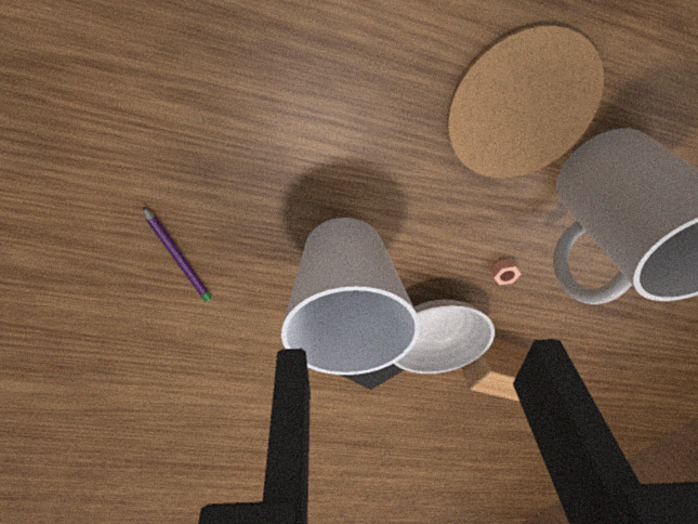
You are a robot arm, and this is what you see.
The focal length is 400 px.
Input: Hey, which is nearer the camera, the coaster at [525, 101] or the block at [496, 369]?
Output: The coaster
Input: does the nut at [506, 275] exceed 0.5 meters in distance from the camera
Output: No
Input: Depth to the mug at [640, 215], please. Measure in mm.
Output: ~221 millimeters
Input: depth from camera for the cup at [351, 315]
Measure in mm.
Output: ~312 millimeters
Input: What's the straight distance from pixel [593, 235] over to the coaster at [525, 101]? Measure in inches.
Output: ~3.8 inches
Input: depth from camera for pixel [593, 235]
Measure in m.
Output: ~0.259 meters
